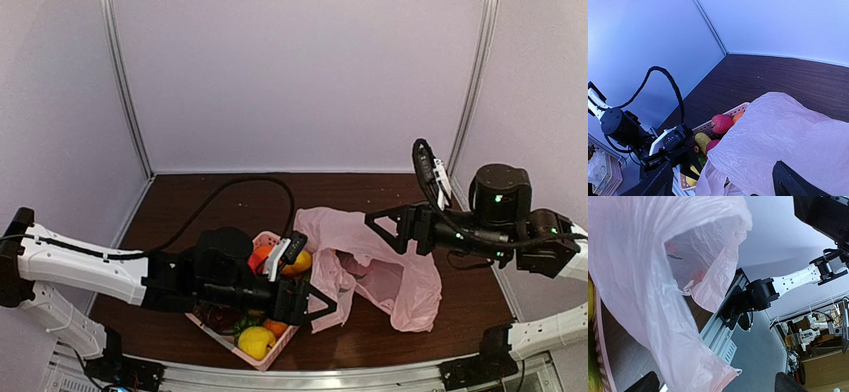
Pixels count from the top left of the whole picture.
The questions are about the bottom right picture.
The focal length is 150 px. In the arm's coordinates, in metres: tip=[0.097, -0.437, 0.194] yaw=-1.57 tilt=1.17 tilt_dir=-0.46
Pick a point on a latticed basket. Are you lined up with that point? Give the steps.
Latticed basket: at (599, 341)
Spot straight below the gripper: (636, 376)
Error right in the picture ≈ -0.074 m
Error up in the picture ≈ 0.027 m
Picture right, in the arm's axes = (cos(yaw), sin(yaw)) = (cos(-1.57), sin(-1.57)) = (0.001, -1.000)
Picture up, in the arm's axes = (-sin(yaw), cos(yaw)) = (1.000, 0.001)
Move = error right × picture right + error up × picture up = -0.074 × (0.001, -1.000) + 0.027 × (1.000, 0.001) = (0.027, 0.074) m
Goal = tip + move = (0.097, -0.437) + (0.027, 0.074) = (0.124, -0.363) m
Length of the move = √(0.027² + 0.074²) = 0.079 m
Lined up (within 0.02 m)? 0.079 ≥ 0.02, so no
